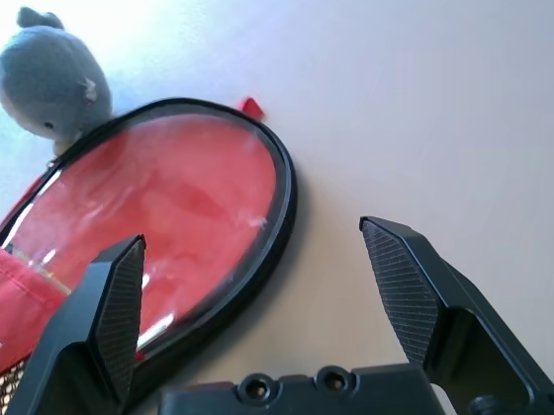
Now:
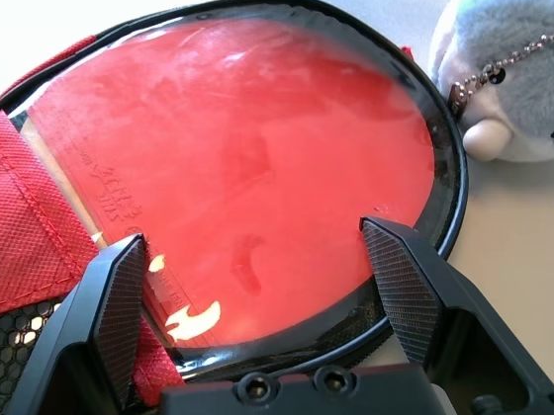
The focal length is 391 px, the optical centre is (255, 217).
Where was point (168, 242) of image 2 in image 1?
hidden
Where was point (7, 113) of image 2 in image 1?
[0, 245]
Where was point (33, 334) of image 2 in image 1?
hidden
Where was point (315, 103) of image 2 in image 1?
[186, 164]
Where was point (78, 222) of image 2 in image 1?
[58, 291]
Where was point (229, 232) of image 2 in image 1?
[150, 261]
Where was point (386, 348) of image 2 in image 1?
[263, 292]
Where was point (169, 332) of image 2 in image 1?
hidden
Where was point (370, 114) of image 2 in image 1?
[222, 157]
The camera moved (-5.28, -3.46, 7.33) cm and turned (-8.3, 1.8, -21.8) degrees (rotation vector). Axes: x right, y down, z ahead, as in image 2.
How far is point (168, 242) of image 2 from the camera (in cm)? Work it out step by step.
Match in image 1: hidden, so can't triangulate
Estimated depth ≈ 13.1 cm
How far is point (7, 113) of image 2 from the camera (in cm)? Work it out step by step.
Match in image 1: (0, 245)
Lens distortion: small
With the camera's turn undone = (0, 245) rotated by (8.3, -1.8, 21.8) degrees = (-3, 86)
Parallax in y = 86 - 113 = -27 px
Pixels from centre = 86 - 217 = -131 px
Depth = (focal length × move down - pixels from centre × move ahead) / parallax = (391 × (-3.46) - (-131) × 7.33) / (-27) = (-1352.86 - (-960.23)) / (-27) = -392.63 / (-27) = 14.5 cm
